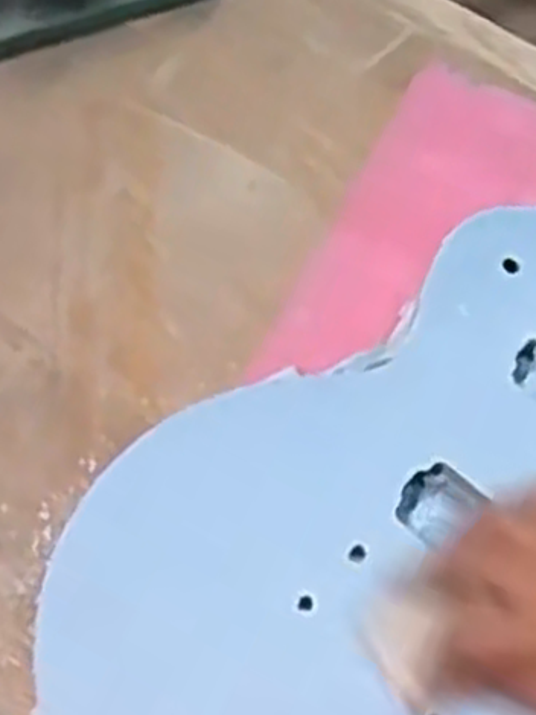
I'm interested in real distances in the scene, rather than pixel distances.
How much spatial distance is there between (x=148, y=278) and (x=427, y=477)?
220 millimetres

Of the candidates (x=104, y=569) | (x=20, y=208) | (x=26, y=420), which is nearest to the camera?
(x=104, y=569)

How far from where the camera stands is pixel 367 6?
0.76 meters

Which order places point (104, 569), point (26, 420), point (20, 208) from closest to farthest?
1. point (104, 569)
2. point (26, 420)
3. point (20, 208)

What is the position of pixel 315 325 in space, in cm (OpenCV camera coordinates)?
(3.0, -2.1, 67.2)

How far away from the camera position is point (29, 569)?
0.61 m

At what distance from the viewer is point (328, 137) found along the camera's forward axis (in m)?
0.72

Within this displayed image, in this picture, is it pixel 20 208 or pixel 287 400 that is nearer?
pixel 287 400

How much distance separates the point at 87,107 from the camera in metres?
0.72

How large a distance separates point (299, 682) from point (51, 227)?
1.074 feet

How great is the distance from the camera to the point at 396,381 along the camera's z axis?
1.998 feet

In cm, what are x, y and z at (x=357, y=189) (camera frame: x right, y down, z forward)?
(5.9, -11.1, 70.3)

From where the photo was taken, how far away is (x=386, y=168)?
70.9 centimetres

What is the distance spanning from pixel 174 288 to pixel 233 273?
0.129 feet

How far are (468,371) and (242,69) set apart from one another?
0.27 m

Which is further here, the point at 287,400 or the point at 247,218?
the point at 247,218

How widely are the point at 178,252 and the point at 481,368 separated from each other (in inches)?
8.22

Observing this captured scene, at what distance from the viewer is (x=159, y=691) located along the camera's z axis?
0.55 meters

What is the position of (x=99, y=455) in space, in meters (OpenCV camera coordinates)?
(-0.099, 0.056, 0.639)

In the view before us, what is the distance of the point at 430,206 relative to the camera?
2.278ft

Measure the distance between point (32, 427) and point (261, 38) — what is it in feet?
1.05

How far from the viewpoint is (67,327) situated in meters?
0.67

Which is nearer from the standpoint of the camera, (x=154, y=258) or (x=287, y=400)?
(x=287, y=400)
